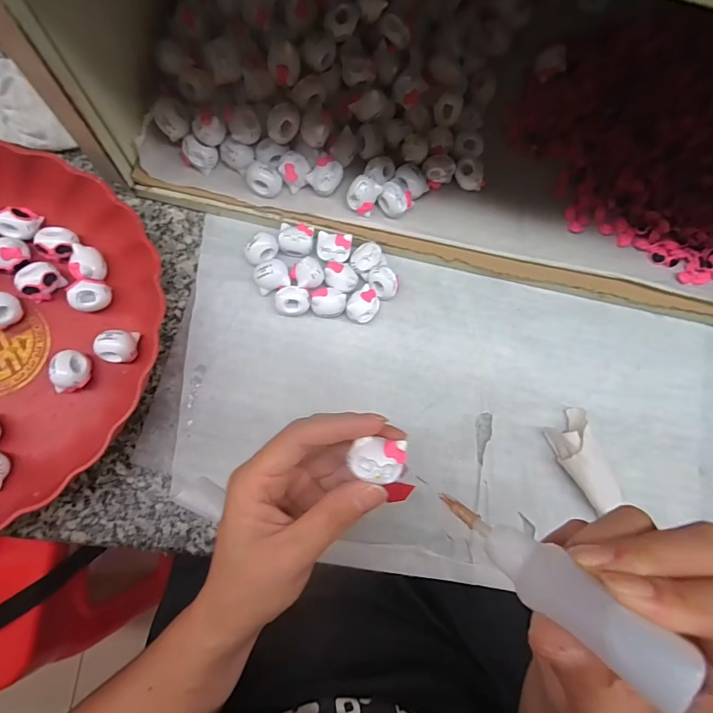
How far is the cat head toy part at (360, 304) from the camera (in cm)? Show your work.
Opposite edges: (374, 288), (350, 320)
Real size ≈ 3.0 cm
Apparent size = √((374 - 350)² + (320 - 288)²) = 40 px
Focal length ≈ 420 px
Distance = focal length · real size / apparent size = 420 · 3.0 / 40 = 31.5 cm
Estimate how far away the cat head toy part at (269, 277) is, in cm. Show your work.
Opposite edges: (255, 283), (288, 268)
Real size ≈ 2.7 cm
Apparent size = √((288 - 255)² + (283 - 268)²) = 36 px
Distance = focal length · real size / apparent size = 420 · 2.7 / 36 = 31.5 cm
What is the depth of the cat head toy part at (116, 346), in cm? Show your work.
Opposite edges: (92, 346), (138, 346)
Real size ≈ 3.2 cm
Apparent size = 138 - 92 = 46 px
Distance = focal length · real size / apparent size = 420 · 3.2 / 46 = 29.2 cm
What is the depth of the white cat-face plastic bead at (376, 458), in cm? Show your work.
Opposite edges: (346, 460), (406, 460)
Real size ≈ 2.7 cm
Apparent size = 406 - 346 = 60 px
Distance = focal length · real size / apparent size = 420 · 2.7 / 60 = 18.9 cm
